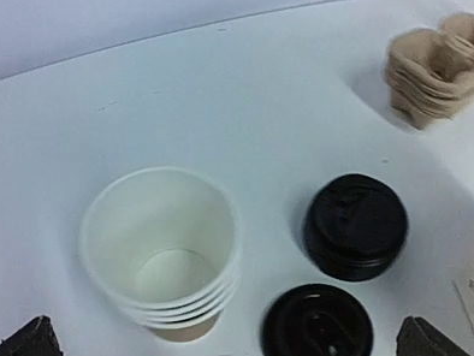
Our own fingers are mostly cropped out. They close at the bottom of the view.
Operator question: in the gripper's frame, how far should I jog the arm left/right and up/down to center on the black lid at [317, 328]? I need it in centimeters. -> To center the black lid at [317, 328] on the tool axis, the gripper moves 6.4cm right and 16.3cm down.
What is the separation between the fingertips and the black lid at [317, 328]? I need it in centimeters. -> Distance from the claw tips to the black lid at [317, 328] is estimated at 21.9cm.
